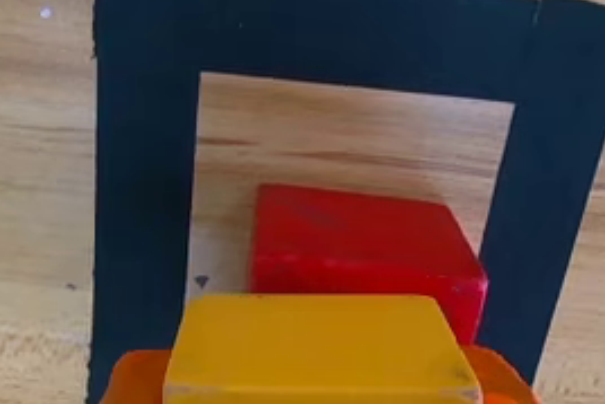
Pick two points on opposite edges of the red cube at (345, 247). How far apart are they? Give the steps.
Actual size: about 4.2 cm
Opposite edges: (256, 225), (487, 282)
Size in pixels = sqrt((487 - 256)^2 + (282 - 225)^2) = 238 px
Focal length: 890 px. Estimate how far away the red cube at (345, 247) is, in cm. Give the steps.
Distance from the camera = focal length * actual size / size in pixels = 890 * 4.2 / 238 = 15.7 cm
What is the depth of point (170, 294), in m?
0.194
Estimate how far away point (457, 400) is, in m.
0.117
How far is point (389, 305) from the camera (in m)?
0.139
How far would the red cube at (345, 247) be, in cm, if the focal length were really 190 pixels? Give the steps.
Distance from the camera = focal length * actual size / size in pixels = 190 * 4.2 / 238 = 3.4 cm
